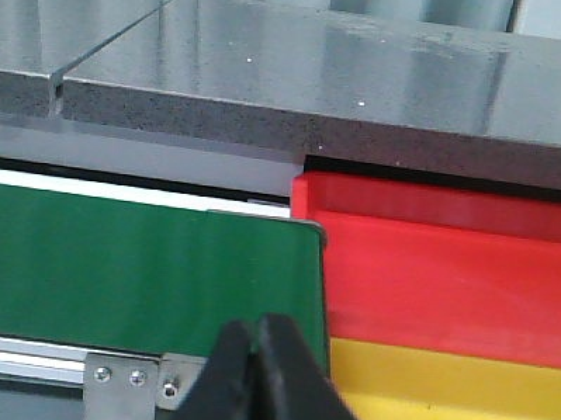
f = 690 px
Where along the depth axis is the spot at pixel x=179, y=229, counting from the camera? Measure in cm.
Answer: 41.6 cm
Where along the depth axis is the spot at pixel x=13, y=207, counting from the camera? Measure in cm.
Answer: 41.5 cm
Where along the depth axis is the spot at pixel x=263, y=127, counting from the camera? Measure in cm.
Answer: 59.7 cm
